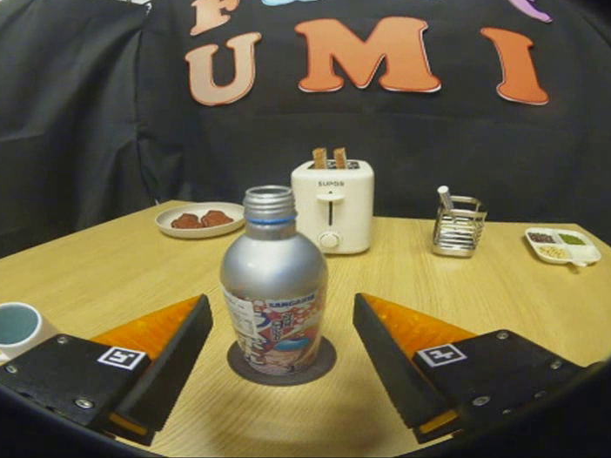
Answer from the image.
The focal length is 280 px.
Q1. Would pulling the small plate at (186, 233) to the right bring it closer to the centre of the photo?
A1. yes

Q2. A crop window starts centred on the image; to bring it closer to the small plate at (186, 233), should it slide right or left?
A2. left

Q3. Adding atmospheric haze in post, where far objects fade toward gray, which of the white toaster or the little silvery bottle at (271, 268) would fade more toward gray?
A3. the white toaster

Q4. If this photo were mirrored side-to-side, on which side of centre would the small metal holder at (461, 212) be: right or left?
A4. left

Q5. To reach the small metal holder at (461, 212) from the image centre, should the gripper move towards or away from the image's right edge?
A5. towards

